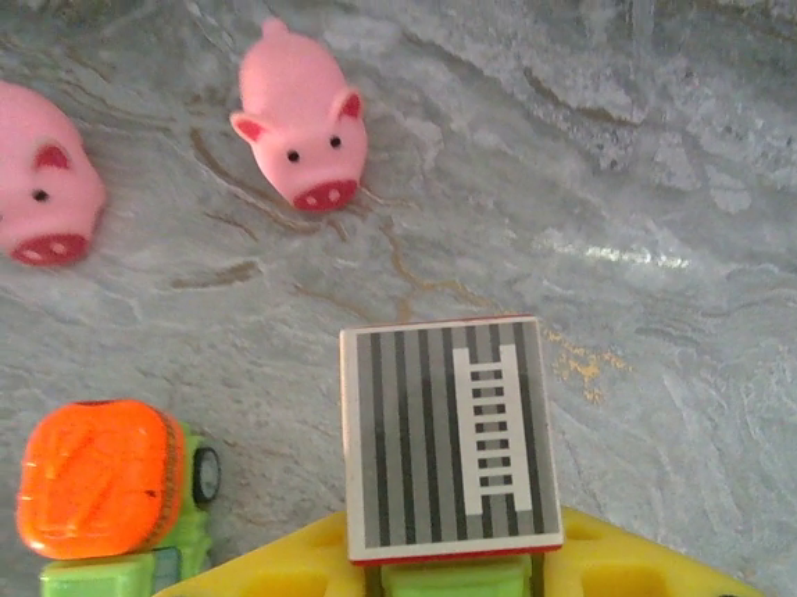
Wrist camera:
> If the picture were rotated 90 degrees to the left, would the pink pig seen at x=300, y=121 sit below or above the toy truck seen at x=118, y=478?
Above
> Would the toy truck mostly fit inside a crop of the image's left half?
Yes
